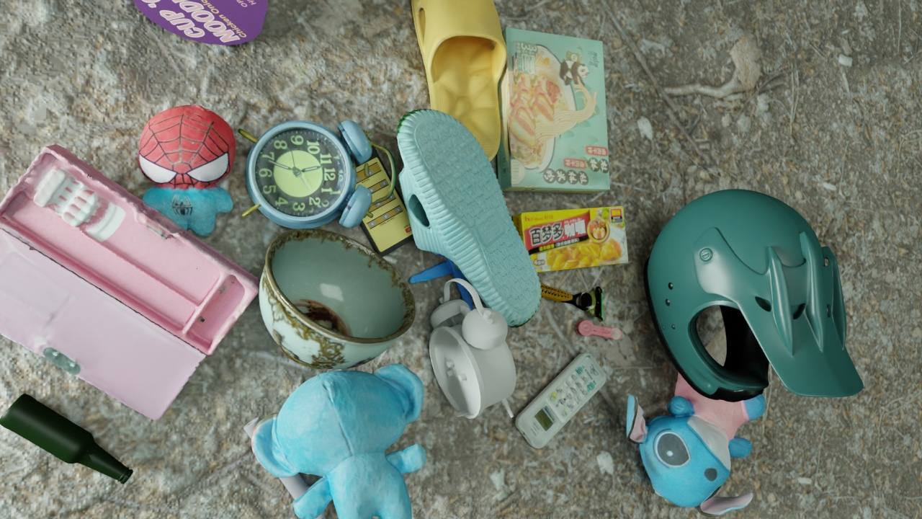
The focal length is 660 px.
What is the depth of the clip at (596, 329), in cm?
85.3
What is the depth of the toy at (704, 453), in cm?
85.4
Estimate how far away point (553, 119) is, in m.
0.804
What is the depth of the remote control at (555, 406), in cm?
82.3
